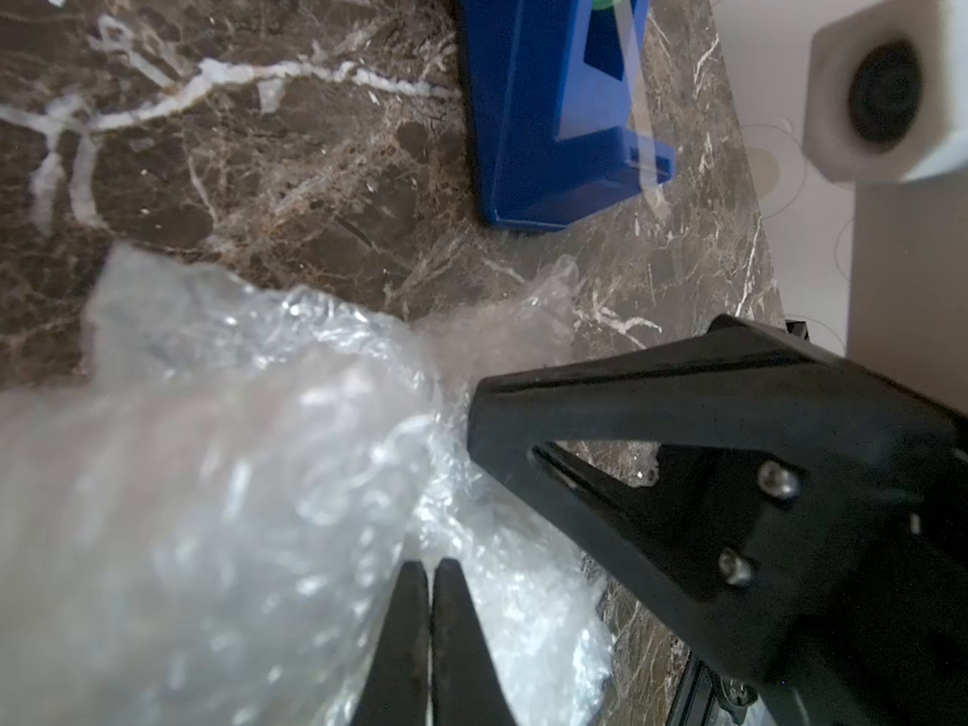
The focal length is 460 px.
Query: Teleop check: in the wrist view, should I jog up or down to line up with the blue tape dispenser at (x=545, y=96), and how far?
Options: up: 82mm | down: 82mm
Result: up: 82mm
Query: What's the approach distance from the fingertips to the blue tape dispenser at (x=545, y=96)?
Options: 70mm | 132mm
Result: 132mm
